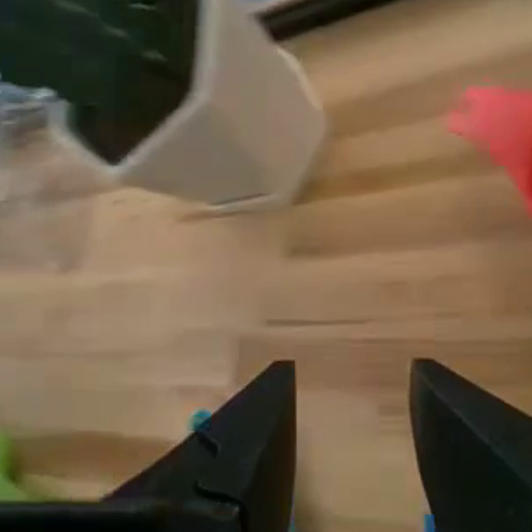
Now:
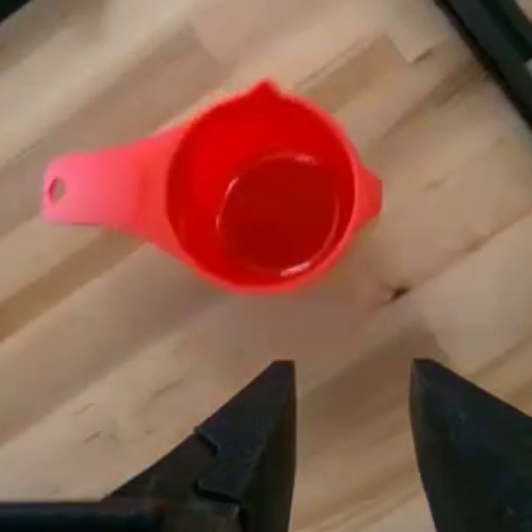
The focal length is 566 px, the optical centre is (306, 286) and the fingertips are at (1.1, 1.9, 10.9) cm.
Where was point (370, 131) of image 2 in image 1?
out of view
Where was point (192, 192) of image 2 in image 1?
out of view
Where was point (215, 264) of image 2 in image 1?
out of view
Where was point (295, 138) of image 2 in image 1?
out of view
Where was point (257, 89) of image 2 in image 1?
out of view
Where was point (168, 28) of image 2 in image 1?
out of view
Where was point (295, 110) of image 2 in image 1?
out of view
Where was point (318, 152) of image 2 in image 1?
out of view
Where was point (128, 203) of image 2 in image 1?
[506, 137]
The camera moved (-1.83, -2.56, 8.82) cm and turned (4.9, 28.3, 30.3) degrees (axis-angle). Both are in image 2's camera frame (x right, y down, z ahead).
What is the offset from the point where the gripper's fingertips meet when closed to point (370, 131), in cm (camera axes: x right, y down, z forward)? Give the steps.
Match in image 1: out of view, so can't triangulate
Estimated depth ~ 26.7 cm
Right of the camera = (x - centre x) * depth / focal length = (370 - 306) * 26.7 / 566 = 3.0 cm
Down from the camera = (y - centre y) * depth / focal length = (131 - 286) * 26.7 / 566 = -7.3 cm
Offset = (right, down, depth) - fingertips = (3.0, -7.3, 26.7) - (1.1, 1.9, 10.9) = (1.9, -9.2, 15.8) cm
Is that point where the fingertips would close? no
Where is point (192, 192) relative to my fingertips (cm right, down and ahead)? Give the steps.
Match in image 1: out of view, so can't triangulate
Estimated depth ~ 24.5 cm
Right of the camera = (x - centre x) * depth / focal length = (192 - 306) * 24.5 / 566 = -4.9 cm
Down from the camera = (y - centre y) * depth / focal length = (192 - 286) * 24.5 / 566 = -4.1 cm
Offset = (right, down, depth) - fingertips = (-4.9, -4.1, 24.5) - (1.1, 1.9, 10.9) = (-6.0, -6.0, 13.6) cm
Is that point where the fingertips would close? no
